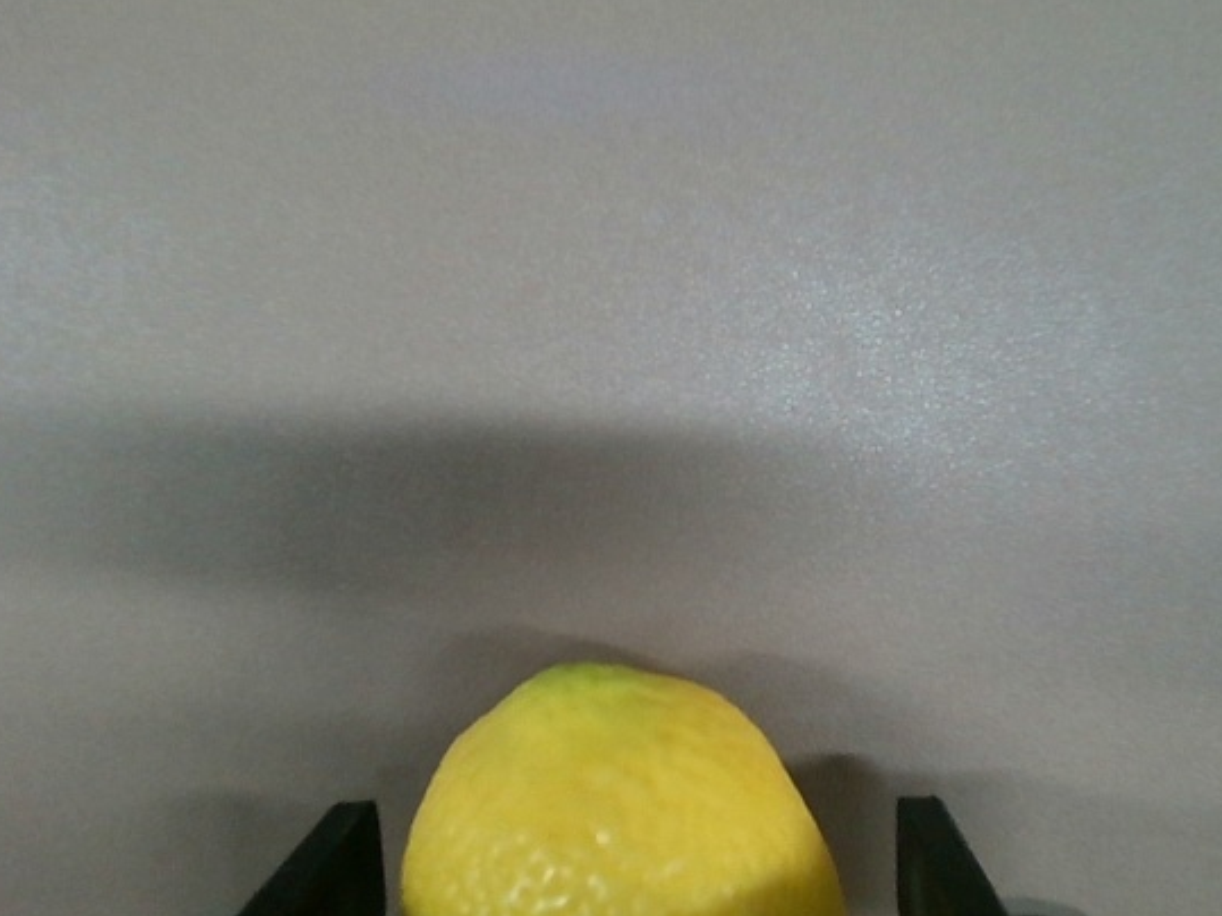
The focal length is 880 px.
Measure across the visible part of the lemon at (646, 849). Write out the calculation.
Actual size ≈ 5.9 cm
Opposite edges: (409, 849), (826, 849)
Apparent size = 826 − 409 = 417 px
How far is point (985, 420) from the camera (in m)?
0.154
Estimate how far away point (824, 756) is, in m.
0.159
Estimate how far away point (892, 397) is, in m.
0.154
